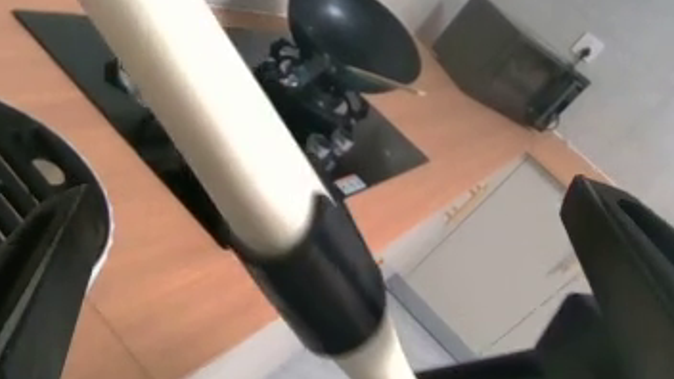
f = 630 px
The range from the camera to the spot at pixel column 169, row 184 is 65.9 centimetres.
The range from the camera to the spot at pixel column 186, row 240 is 61.0 centimetres.
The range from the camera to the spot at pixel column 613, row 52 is 186.0 centimetres.
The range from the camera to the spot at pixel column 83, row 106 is 65.9 centimetres.
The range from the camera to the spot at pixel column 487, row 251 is 188.6 centimetres.
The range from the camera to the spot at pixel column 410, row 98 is 148.4 centimetres.
